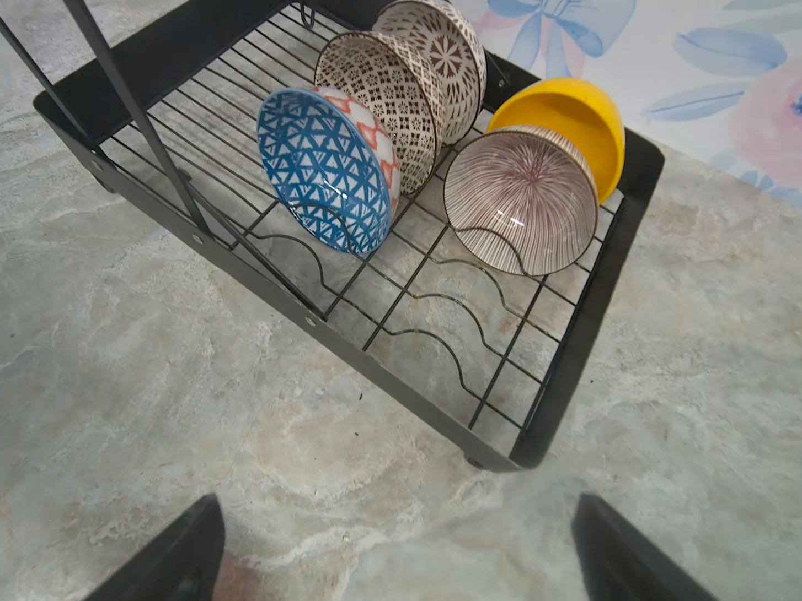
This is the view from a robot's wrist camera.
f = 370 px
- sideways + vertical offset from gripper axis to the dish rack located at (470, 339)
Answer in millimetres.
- Right by 60 millimetres, down by 73 millimetres.
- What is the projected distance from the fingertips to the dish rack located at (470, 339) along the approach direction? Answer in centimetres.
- 20 centimetres.
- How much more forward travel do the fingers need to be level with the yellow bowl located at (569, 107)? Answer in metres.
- 0.24 metres.
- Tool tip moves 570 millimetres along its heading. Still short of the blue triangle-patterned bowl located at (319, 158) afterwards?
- No.
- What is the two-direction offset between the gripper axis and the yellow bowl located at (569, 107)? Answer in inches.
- Right by 5 inches, up by 3 inches.
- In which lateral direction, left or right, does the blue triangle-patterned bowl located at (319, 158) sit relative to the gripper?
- Left.
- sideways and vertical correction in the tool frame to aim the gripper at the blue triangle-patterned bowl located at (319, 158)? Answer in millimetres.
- Left by 62 millimetres, up by 51 millimetres.
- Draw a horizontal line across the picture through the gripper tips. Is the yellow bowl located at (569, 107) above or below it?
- Above.
